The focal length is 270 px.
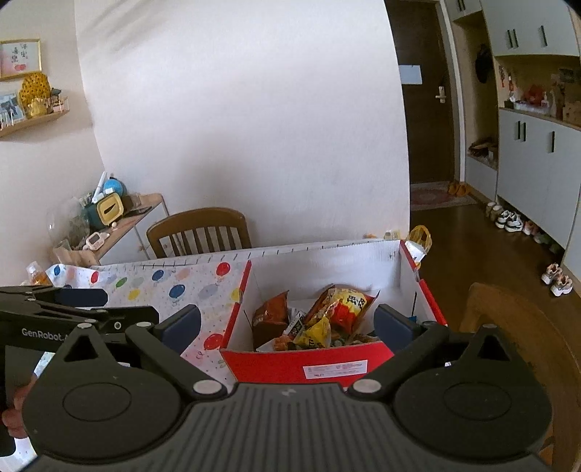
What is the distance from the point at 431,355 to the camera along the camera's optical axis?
67mm

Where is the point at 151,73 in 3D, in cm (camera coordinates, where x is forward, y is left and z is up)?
(102.2, 66.8, 83.2)

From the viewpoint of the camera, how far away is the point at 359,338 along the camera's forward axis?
0.367 m

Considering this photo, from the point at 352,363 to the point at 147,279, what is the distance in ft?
2.029

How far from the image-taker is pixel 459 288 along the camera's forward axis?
138.0 cm

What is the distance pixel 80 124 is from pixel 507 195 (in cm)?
309.1

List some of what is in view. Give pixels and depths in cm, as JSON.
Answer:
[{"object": "red cardboard box", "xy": [290, 363], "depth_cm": 30.2}, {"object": "crumpled snack packets", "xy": [324, 322], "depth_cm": 37.7}, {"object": "dark wooden doorway", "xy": [429, 126], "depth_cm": 241.0}]

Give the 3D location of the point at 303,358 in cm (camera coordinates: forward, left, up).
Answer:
(29.5, -1.8, -13.4)

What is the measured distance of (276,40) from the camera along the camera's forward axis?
3.090 feet

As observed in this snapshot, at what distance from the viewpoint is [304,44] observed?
3.095 feet

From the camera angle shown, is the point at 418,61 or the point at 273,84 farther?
the point at 418,61

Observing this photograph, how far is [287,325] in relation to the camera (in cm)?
39.2

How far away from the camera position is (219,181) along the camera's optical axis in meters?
1.299

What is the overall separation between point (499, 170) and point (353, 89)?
171.9 cm

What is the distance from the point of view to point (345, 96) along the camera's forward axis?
1.050 metres

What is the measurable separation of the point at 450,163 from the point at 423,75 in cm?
103.3

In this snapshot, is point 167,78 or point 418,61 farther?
point 418,61

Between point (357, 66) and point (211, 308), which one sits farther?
point (357, 66)
